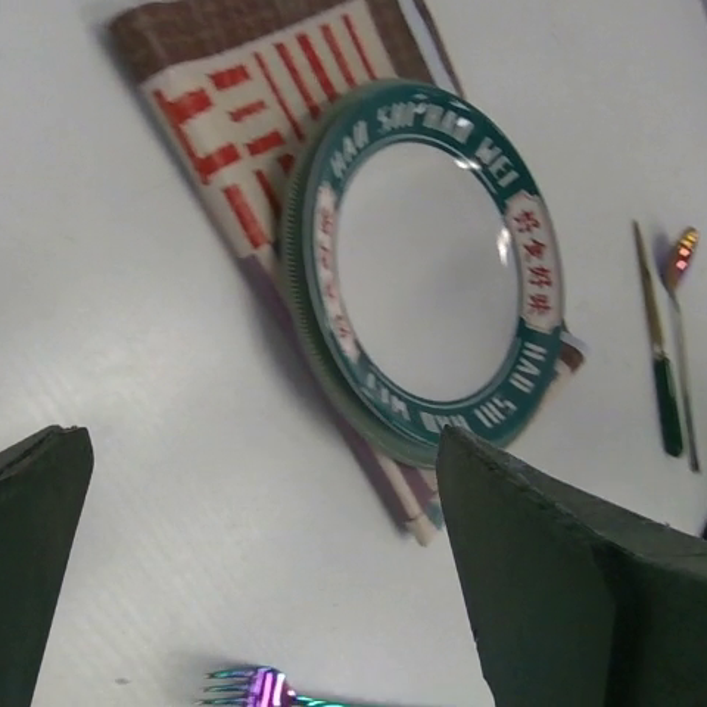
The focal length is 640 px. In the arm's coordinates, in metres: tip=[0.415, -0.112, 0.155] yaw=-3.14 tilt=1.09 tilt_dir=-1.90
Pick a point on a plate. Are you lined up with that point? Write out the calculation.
Plate: pixel (427, 251)
Where the gripper would land, going straight down: (81, 432)
Error right in the picture ≈ 0.186 m
Error up in the picture ≈ 0.104 m
Picture right, in the arm's axes = (cos(yaw), sin(yaw)) = (cos(-3.14), sin(-3.14)) = (-1.000, -0.002)
Picture up, in the arm's axes = (-sin(yaw), cos(yaw)) = (0.002, -1.000)
Move = error right * picture right + error up * picture up = 0.186 * (-1.000, -0.002) + 0.104 * (0.002, -1.000) = (-0.186, -0.104) m
Target = tip + move = (0.415, -0.112) + (-0.186, -0.104) = (0.229, -0.216) m
Length of the move = sqrt((-0.186)^2 + (-0.104)^2) = 0.213 m
Lined up (within 0.02 m)? 0.213 >= 0.02, so no
